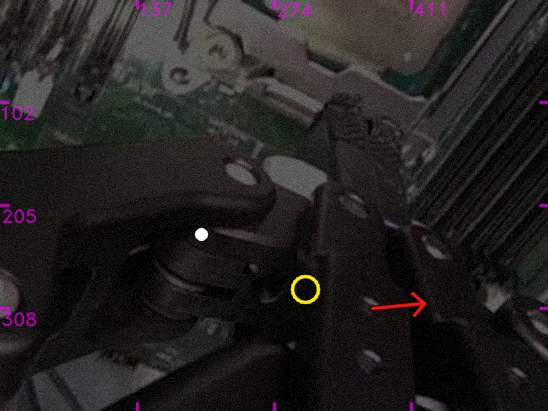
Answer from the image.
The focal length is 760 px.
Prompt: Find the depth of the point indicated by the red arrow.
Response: 0.111 m

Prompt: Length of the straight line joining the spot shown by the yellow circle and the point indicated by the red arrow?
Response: 0.022 m

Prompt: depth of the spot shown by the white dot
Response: 0.110 m

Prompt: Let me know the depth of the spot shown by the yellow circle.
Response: 0.099 m

